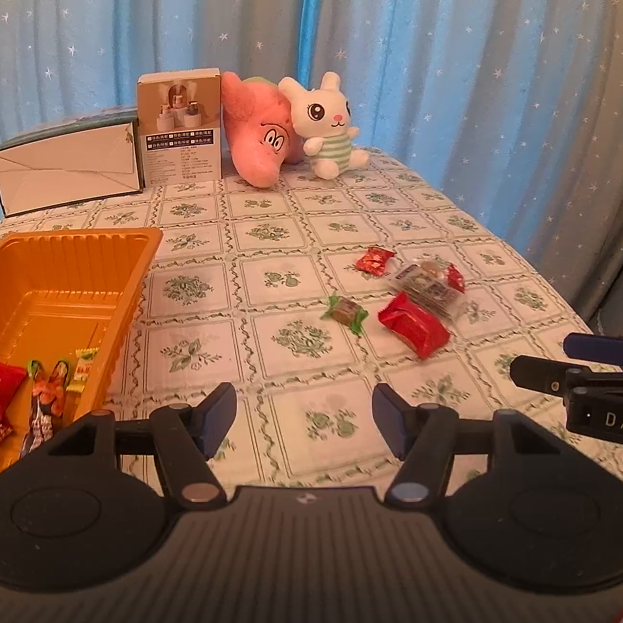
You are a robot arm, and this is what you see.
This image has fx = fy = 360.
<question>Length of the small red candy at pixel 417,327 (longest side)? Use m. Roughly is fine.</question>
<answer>0.06 meters</answer>
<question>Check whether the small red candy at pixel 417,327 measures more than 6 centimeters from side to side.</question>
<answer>Nope</answer>
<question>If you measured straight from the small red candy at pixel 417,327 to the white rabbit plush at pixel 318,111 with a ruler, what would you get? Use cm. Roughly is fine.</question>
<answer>39 centimeters</answer>
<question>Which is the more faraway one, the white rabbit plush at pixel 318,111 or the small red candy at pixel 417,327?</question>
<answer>The white rabbit plush</answer>
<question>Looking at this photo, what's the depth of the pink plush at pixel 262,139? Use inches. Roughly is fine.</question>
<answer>21 inches</answer>
